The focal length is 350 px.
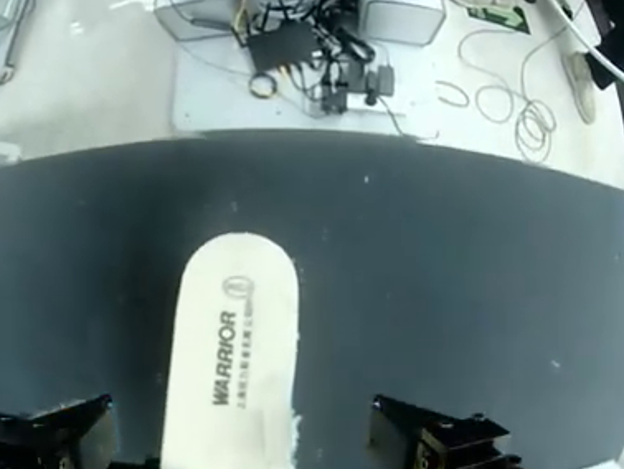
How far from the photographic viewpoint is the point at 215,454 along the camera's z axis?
0.511ft

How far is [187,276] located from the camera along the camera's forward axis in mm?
179

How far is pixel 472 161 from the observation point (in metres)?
0.316

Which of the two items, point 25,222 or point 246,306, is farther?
point 25,222

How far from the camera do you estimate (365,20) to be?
850 mm

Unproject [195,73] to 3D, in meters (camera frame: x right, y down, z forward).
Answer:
(-0.338, -0.520, 0.978)

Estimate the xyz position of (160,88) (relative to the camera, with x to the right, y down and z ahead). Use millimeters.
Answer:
(-491, -525, 1055)

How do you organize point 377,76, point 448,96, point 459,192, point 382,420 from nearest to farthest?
1. point 382,420
2. point 459,192
3. point 377,76
4. point 448,96

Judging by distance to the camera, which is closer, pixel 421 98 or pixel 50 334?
pixel 50 334

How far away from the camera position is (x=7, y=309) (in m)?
0.328

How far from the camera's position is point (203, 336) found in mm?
173

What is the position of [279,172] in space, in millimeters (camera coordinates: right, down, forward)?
(-28, -57, 320)

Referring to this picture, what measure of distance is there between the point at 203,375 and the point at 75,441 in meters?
0.115

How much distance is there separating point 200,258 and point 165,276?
165 mm

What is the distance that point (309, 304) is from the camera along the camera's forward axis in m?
0.320

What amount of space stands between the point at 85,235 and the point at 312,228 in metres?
0.246

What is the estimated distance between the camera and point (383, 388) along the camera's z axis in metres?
0.320

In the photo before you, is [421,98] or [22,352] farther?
[421,98]

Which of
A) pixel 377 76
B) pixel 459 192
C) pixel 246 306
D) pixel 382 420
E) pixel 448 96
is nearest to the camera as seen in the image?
pixel 382 420

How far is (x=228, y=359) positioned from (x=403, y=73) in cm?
102.5

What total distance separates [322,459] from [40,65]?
1728 mm

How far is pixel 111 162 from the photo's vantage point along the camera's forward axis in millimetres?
323

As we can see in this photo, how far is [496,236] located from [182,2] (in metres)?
0.911
